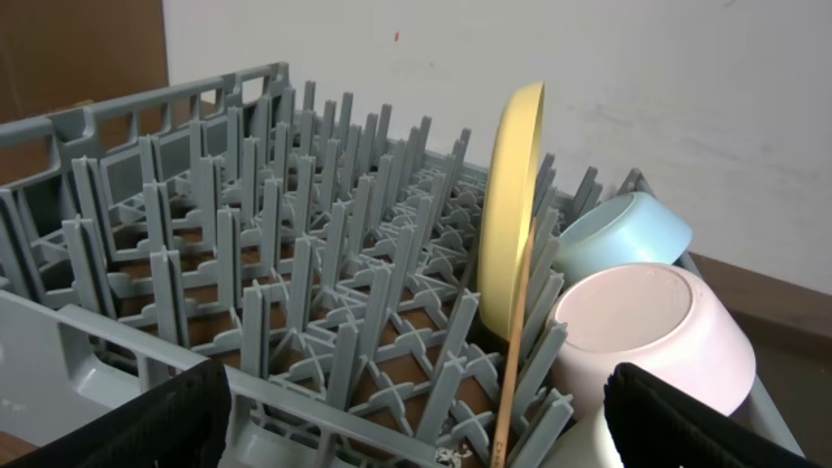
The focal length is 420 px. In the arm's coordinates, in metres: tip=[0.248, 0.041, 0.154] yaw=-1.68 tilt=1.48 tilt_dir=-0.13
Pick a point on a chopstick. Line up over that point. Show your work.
Chopstick: at (511, 389)
Spot straight below the gripper: below the image
Gap right in the image: about 0.089 m
Gap up in the image: about 0.109 m
Image right, in the arm's axes = (cos(yaw), sin(yaw)) = (cos(-1.68), sin(-1.68)) = (-0.109, -0.994)
Image up, in the arm's axes = (-sin(yaw), cos(yaw)) = (0.994, -0.109)
Move = gap right * image right + gap up * image up = 0.089 * (-0.109, -0.994) + 0.109 * (0.994, -0.109) = (0.099, -0.100) m
Target = tip + move = (0.248, 0.041) + (0.099, -0.100) = (0.347, -0.059) m
Distance to move = sqrt(0.099^2 + (-0.100)^2) = 0.141 m
Already lined up (within 0.02 m)? 0.141 >= 0.02, so no
